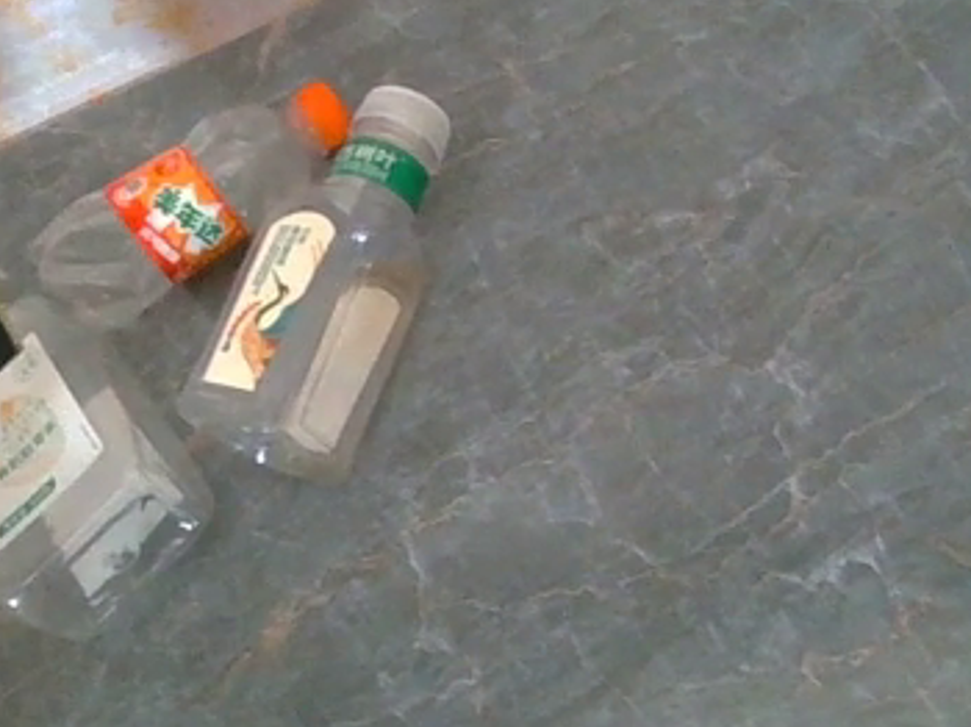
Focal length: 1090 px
Q: To place the orange cap at (317, 109) at the horizontal centre of the image, should we move it left or right?
A: Right.
Q: In this gripper camera view, is the white-capped bottle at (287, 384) narrow enough to fit between fingers that open to 20 cm?
A: Yes.
Q: Where is the white-capped bottle vertically in the frame compared to the orange cap at (317, 109), up or down?
A: Down.
